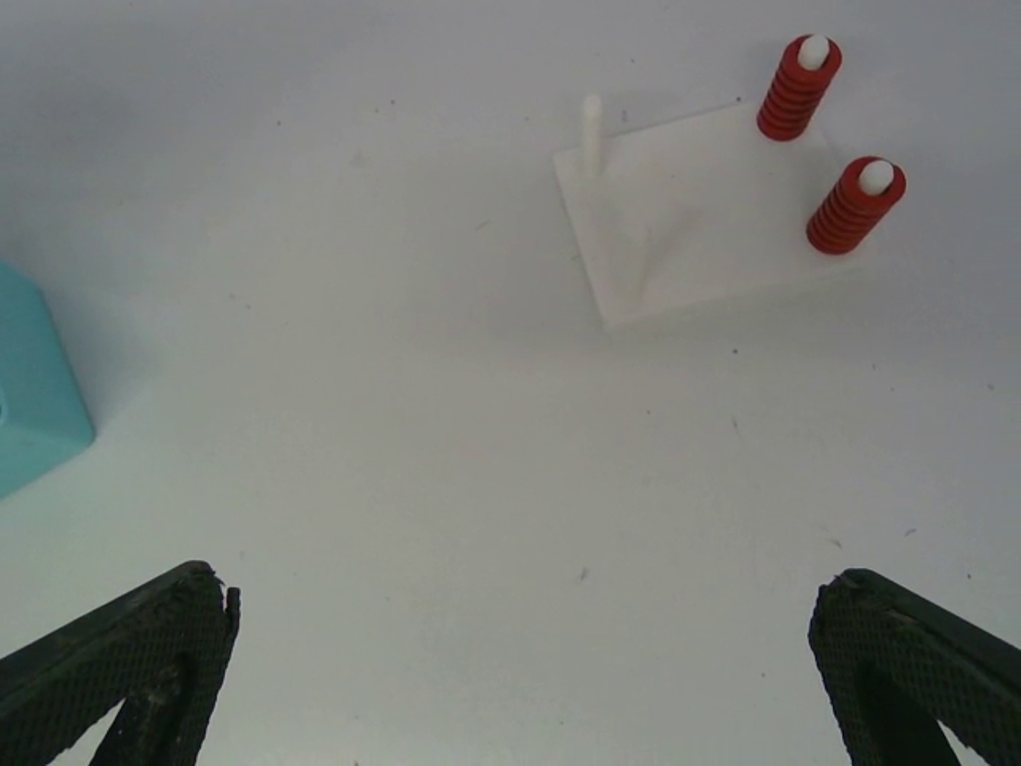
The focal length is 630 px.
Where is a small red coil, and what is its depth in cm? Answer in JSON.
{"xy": [795, 91], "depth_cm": 33.8}
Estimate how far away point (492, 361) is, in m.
0.367
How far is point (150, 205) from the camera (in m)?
0.420
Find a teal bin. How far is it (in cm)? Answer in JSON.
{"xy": [43, 418], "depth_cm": 33.5}
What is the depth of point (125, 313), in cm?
39.7
